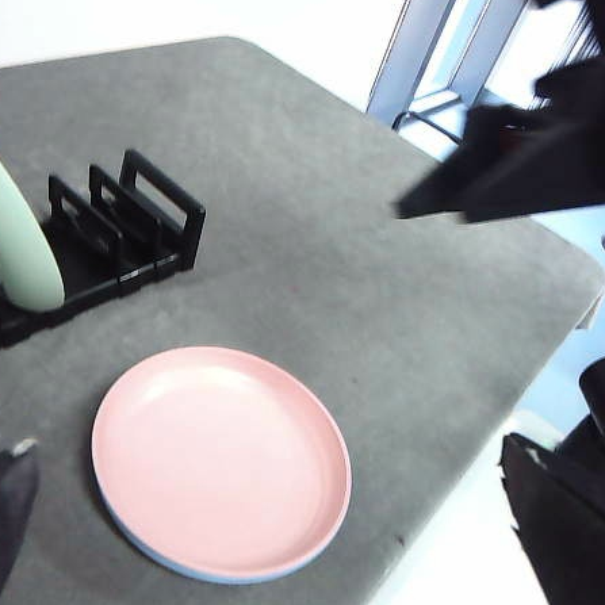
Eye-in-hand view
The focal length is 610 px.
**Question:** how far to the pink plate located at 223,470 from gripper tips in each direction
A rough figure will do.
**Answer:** 39mm left, 220mm down, 306mm forward

